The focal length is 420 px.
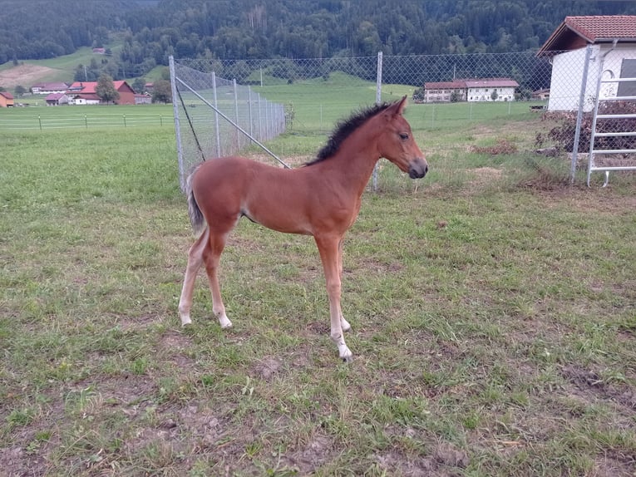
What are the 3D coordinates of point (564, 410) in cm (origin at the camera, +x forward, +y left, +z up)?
(256, -149, -104)

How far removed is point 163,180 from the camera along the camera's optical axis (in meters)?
8.73

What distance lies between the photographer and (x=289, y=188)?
11.0ft

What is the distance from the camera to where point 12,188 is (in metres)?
8.25

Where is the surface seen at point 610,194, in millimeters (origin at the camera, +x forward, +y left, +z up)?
(7234, -4986, 743)

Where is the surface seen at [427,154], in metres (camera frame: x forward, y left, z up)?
(11.21, -2.90, 2.20)

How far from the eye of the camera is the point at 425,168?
3.17 metres

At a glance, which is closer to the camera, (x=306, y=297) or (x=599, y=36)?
(x=306, y=297)

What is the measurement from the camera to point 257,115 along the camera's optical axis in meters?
14.8

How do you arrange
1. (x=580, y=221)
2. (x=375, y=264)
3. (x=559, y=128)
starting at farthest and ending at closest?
(x=559, y=128) > (x=580, y=221) > (x=375, y=264)

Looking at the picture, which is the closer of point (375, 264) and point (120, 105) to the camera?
point (375, 264)

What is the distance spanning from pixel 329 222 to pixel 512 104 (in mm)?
17575

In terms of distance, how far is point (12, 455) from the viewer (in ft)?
7.42

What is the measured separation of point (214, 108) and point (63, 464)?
19.8 feet

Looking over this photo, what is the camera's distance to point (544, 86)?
42.5 ft

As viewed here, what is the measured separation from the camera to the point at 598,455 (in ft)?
7.31

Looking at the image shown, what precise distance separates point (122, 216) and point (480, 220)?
5.40m

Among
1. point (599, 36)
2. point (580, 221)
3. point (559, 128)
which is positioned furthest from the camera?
point (599, 36)

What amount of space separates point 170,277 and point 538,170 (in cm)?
700

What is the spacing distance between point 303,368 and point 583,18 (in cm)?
2285

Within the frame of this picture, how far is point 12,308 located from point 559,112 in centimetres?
1328

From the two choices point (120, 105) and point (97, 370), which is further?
point (120, 105)

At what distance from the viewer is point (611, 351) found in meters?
3.09
